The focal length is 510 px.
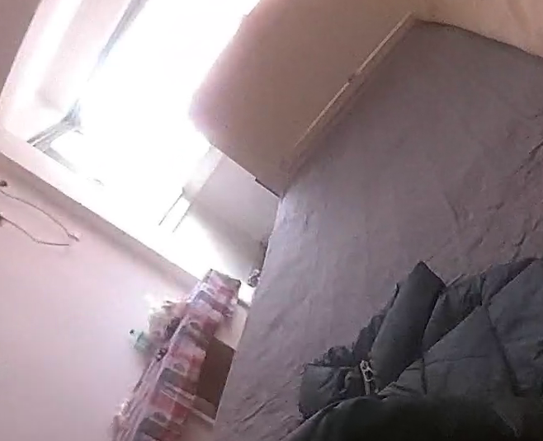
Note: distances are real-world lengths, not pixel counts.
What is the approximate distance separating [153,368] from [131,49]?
2510 millimetres

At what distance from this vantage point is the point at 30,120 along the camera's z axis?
359.8cm

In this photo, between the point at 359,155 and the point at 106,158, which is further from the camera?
the point at 106,158

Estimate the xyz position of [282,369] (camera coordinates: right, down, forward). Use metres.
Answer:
(0.021, 0.279, 0.929)

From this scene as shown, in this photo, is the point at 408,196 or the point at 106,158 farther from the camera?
the point at 106,158

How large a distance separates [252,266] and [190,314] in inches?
68.78

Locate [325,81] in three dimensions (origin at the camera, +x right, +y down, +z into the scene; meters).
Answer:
(0.231, -0.624, 2.200)

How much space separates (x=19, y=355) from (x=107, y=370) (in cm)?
49.1

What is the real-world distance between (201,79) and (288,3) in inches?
21.02

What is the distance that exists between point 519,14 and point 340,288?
61.4cm

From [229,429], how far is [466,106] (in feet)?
2.654

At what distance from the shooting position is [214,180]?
14.353 feet

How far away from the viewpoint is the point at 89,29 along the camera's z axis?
3533 mm

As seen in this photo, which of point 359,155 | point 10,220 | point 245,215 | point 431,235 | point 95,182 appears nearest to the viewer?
point 431,235

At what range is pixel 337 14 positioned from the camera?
2067 millimetres

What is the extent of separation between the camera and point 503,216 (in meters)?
0.590

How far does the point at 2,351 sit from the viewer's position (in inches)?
86.51

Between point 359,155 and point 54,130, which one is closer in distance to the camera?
point 359,155

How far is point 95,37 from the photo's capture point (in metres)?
3.572

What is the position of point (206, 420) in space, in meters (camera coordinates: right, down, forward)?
(-0.283, 0.850, 2.058)

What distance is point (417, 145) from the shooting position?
106.3cm

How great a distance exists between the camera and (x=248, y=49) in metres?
2.217

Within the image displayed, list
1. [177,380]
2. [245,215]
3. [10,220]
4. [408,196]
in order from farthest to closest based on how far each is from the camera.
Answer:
[245,215], [10,220], [177,380], [408,196]
